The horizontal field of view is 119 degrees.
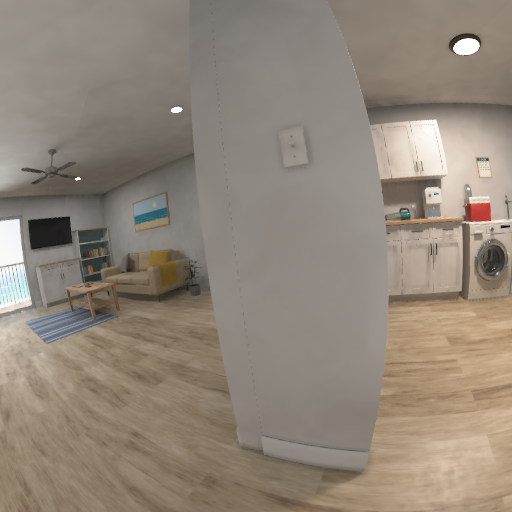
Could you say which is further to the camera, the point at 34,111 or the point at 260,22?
the point at 34,111

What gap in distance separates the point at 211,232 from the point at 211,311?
97.75 inches

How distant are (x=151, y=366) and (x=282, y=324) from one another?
1.55 meters

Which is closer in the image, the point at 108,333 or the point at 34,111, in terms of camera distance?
the point at 34,111

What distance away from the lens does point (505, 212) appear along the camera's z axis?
205.3 cm

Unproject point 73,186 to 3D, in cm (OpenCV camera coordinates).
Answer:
(-400.2, -152.4, 422.9)

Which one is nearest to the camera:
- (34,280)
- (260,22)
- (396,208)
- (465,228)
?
(260,22)

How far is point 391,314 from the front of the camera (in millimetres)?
2185

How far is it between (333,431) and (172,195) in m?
4.51

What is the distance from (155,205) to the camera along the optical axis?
15.159ft

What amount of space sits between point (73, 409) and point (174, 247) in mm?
3687

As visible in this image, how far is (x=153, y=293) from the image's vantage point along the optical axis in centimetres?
373.0

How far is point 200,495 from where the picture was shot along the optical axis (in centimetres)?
63.2

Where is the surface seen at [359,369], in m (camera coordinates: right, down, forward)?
(0.312, 0.342, 0.645)

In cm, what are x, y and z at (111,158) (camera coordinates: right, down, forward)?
(-240.6, -162.3, 340.0)

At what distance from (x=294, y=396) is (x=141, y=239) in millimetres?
5070

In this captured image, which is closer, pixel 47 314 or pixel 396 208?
pixel 396 208

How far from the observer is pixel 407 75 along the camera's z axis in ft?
5.83

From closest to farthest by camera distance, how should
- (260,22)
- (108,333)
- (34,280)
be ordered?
(260,22), (108,333), (34,280)

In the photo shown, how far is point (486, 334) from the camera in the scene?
1292 millimetres

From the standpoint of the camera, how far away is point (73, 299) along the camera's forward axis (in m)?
4.44

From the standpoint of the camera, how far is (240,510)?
0.56 meters

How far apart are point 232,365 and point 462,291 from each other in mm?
2824
